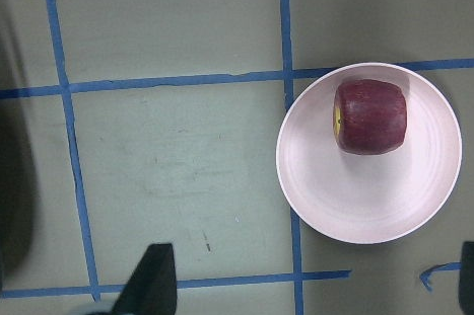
Query: Swinging the camera left or right would put the apple closer to the centre of view. Which is it?
Result: Right
Query: Which way should the apple slide to reach the nearer side edge of the photo, right or left?
Result: Right
